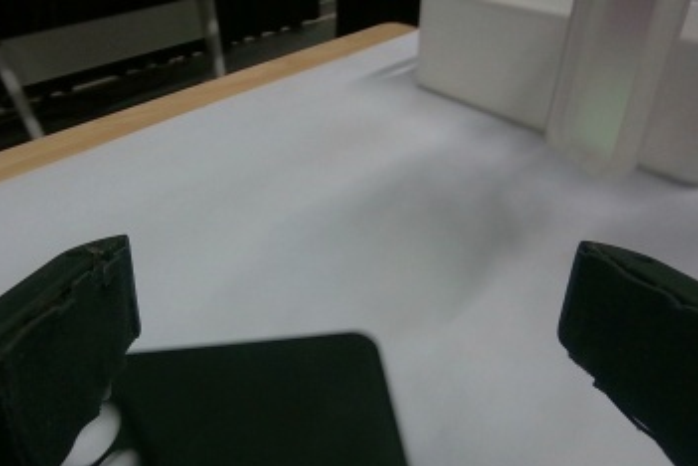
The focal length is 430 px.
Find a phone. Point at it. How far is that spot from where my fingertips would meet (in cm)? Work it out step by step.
Where the fingertips would meet: pixel (345, 268), depth ≈ 11.4 cm
Phone: pixel (265, 409), depth ≈ 18.5 cm
Ahead = object depth − fingertip depth = 18.5 − 11.4 = 7.1 cm
Right of the fingertips ≈ -2.8 cm
Down from the fingertips ≈ 6.5 cm
Straight-line distance = √(ahead² + right² + down²) = √(7.1² + (-2.8)² + 6.5²) = 10.0 cm
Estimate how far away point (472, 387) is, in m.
0.202
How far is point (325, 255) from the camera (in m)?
0.269
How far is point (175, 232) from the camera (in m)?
0.290
